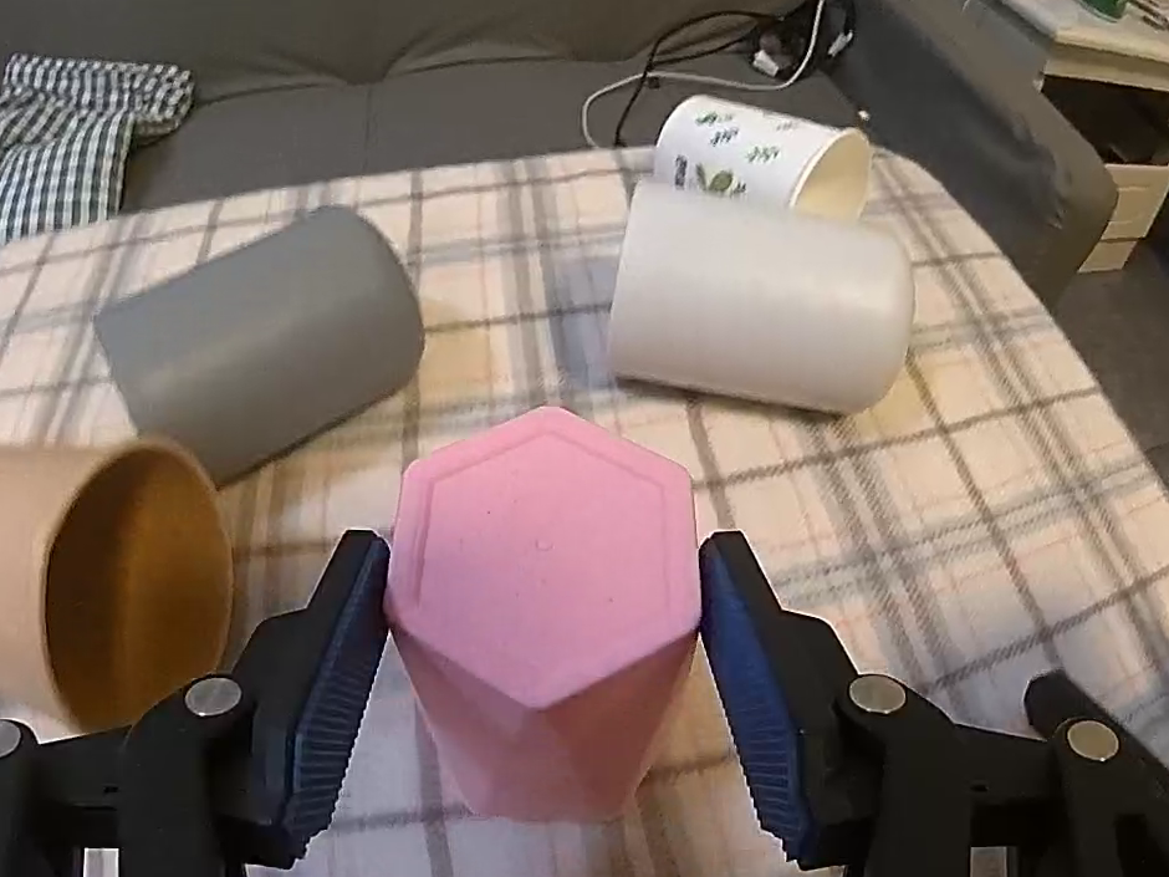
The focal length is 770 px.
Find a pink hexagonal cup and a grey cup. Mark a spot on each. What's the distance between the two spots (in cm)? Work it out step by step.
Pink hexagonal cup: at (540, 605), depth ~ 10.2 cm
Grey cup: at (266, 345), depth ~ 22.8 cm
Gap across the image ~ 9.3 cm
Depth gap = 22.8 - 10.2 = 12.6 cm
Straight-line distance = sqrt(gap across the image**2 + depth gap**2) = sqrt(9.3**2 + 12.6**2) = 15.7 cm
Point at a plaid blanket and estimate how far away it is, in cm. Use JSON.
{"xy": [881, 561], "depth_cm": 23.6}
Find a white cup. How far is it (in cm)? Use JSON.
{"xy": [757, 305], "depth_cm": 24.2}
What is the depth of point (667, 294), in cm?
24.4
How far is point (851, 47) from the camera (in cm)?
84.9
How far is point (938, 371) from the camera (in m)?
0.294
